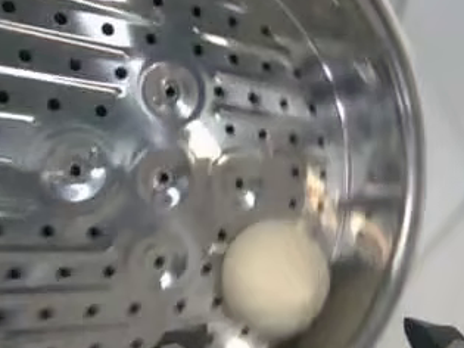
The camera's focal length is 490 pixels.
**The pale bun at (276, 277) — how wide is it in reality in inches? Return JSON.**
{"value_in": 2.7}

